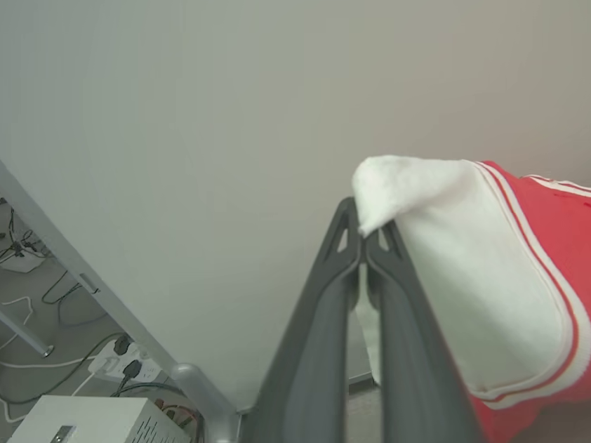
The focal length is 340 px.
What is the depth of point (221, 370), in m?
0.523
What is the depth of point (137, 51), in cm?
30.1
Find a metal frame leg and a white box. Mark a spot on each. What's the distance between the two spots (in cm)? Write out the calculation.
Metal frame leg: at (25, 197), depth ≈ 35.0 cm
White box: at (103, 423), depth ≈ 53.9 cm
Offset across the image ≈ 38.3 cm
Depth offset = 53.9 − 35.0 = 18.9 cm
Straight-line distance = √(offset across the image² + depth offset²) = √(38.3² + 18.9²) = 42.7 cm
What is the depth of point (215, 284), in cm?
43.7
